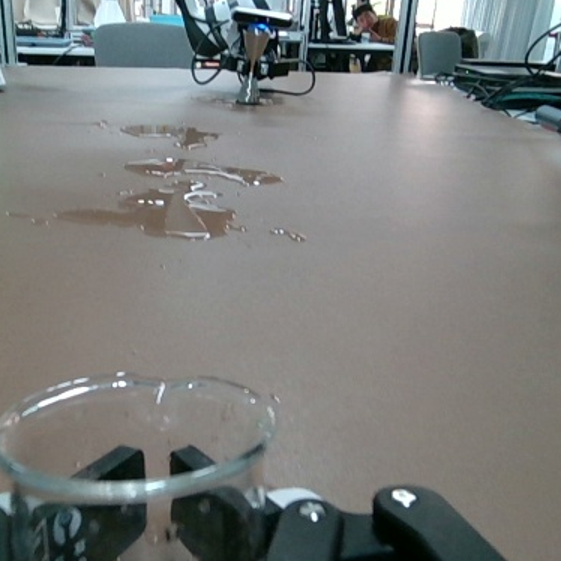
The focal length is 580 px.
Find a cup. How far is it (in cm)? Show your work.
Position in the image: (138, 497)
Edge pixels: (12, 488), (263, 488)
Size in pixels = 263 - 12 = 251 px
Physical size ≈ 4.9 cm
Distance = focal length × physical size / size in pixels = 580 × 4.9 / 251 = 11.3 cm
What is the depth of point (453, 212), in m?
0.49
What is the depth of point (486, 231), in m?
0.44
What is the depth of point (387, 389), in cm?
25.2
